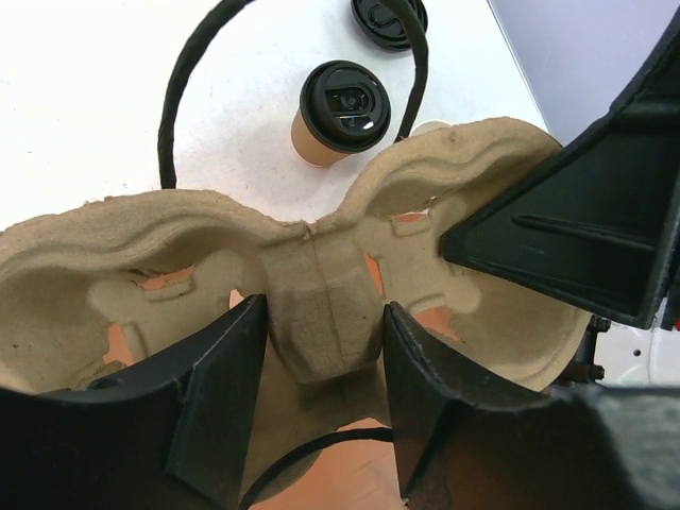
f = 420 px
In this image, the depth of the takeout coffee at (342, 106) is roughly 37.6 centimeters.
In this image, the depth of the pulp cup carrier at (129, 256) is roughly 13.1 centimeters.
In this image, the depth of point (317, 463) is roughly 43.4 centimeters.
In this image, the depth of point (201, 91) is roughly 42.9 centimeters.
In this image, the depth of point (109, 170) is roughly 38.9 centimeters.
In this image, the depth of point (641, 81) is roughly 11.8 centimeters.
